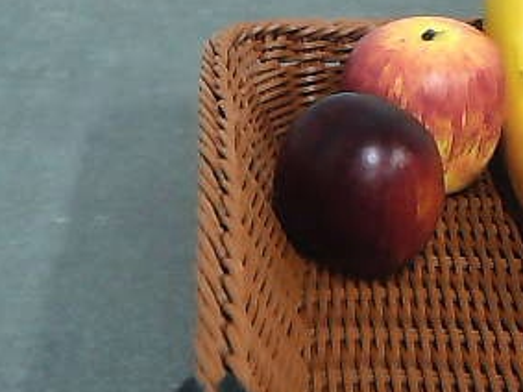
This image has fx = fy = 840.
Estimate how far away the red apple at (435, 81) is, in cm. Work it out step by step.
Real span ≈ 6.9 cm
Edge pixels: (380, 25), (497, 144)
Apparent span = √((497 − 380)² + (144 − 25)²) = 167 px
Distance from the camera = focal length × real span / apparent span = 840 × 6.9 / 167 = 34.7 cm
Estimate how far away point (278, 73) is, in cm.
39.8
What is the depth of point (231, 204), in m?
0.261
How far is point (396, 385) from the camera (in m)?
0.278
